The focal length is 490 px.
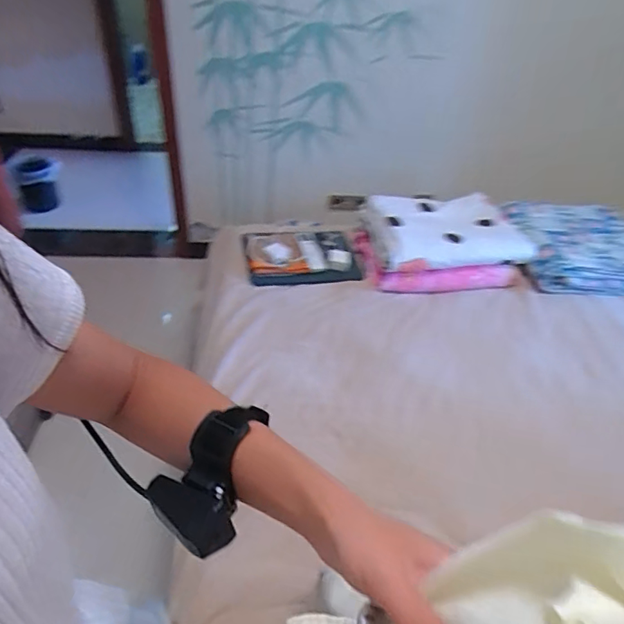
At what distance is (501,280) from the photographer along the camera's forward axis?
142.3cm

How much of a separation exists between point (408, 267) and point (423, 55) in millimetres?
962

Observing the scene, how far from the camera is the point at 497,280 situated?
1.426 meters

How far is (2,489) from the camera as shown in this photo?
0.720 feet

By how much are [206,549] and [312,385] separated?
0.828 m

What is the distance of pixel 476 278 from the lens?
55.95 inches

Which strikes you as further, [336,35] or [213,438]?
[336,35]

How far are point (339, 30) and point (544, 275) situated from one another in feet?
3.856

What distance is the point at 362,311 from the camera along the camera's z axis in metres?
1.350

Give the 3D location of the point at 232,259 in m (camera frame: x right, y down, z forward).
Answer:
(-0.268, -0.177, 1.668)

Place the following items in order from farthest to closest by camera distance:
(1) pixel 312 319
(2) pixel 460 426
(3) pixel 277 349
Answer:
(1) pixel 312 319 > (3) pixel 277 349 > (2) pixel 460 426

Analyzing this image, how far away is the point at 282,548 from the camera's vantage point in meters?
0.847

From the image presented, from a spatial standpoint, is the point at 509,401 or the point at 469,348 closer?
the point at 509,401

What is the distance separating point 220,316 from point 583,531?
3.644 feet

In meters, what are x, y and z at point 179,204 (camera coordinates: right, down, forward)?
(-0.653, -0.526, 2.425)

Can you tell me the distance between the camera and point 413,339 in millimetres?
1276

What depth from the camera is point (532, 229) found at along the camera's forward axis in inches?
60.78

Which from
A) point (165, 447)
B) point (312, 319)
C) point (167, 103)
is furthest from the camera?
point (167, 103)

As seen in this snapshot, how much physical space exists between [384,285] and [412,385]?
1.148ft

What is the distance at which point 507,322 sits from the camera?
50.41 inches

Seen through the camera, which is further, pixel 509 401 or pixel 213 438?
pixel 509 401

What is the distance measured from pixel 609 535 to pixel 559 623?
0.039 metres

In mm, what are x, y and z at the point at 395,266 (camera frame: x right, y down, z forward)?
(232, -128, 1372)
